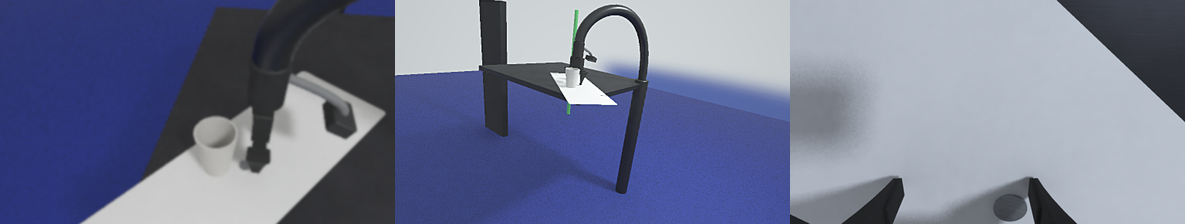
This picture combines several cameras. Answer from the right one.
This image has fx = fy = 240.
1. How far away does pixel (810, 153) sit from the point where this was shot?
6 in
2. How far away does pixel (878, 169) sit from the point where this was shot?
6 in
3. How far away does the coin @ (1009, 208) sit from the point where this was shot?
6 in
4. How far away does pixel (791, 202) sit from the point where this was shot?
6 in
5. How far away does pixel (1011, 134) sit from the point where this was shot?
5 in
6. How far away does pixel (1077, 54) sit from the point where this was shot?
5 in
